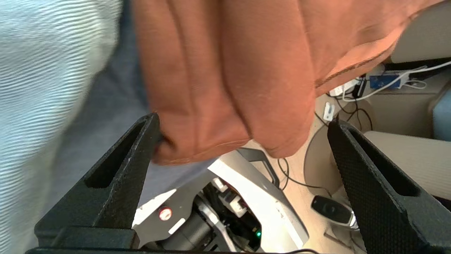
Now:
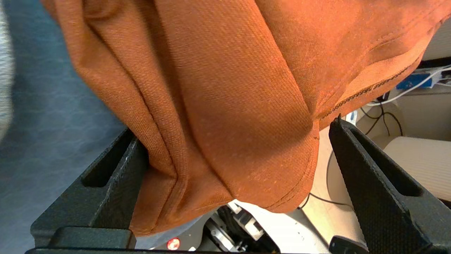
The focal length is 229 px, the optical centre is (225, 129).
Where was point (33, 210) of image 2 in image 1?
[103, 125]
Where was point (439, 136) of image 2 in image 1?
[403, 132]
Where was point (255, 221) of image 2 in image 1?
[239, 199]
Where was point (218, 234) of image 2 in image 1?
[205, 209]
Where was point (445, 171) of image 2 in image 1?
[405, 161]
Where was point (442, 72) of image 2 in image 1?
[409, 75]
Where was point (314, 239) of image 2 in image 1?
[292, 217]
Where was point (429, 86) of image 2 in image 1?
[397, 86]
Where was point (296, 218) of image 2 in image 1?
[276, 197]
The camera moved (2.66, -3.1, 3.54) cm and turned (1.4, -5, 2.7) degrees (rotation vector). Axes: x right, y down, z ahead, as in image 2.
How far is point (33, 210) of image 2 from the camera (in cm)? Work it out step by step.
In image 1: (103, 125)
Lens distortion: small
With the camera's turn undone = (103, 125) rotated by (-1.4, 5, -2.7) degrees = (128, 136)
Disparity in x = 128 − 33 = 95 px
Pixels from centre = 128 − 225 = -97 px
Depth = (focal length × move right − pixels from centre × move ahead) ÷ disparity = (229 × 2.66 − (-97) × 3.54) ÷ 95 = (609.14 − (-343.38)) ÷ 95 = 952.52 ÷ 95 = 10.0 cm
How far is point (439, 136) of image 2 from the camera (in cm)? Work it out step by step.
In image 1: (403, 132)
Lens distortion: small
With the camera's turn undone = (403, 132) rotated by (-1.4, 5, -2.7) degrees = (438, 129)
Disparity in y = 129 − 136 = -7 px, too small to triangulate
Depth ≈ 87.2 cm
